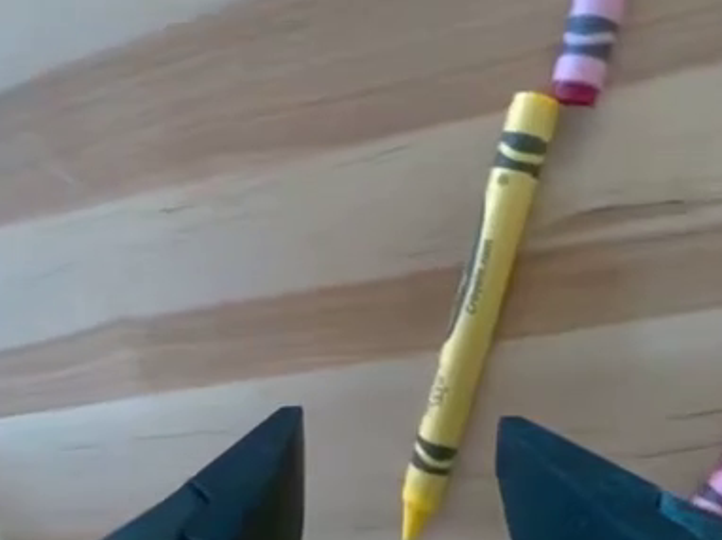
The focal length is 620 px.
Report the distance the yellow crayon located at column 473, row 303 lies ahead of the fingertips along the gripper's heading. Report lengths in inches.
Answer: 0.7 in
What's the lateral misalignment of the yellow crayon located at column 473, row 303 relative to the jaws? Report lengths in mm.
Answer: Right by 12 mm
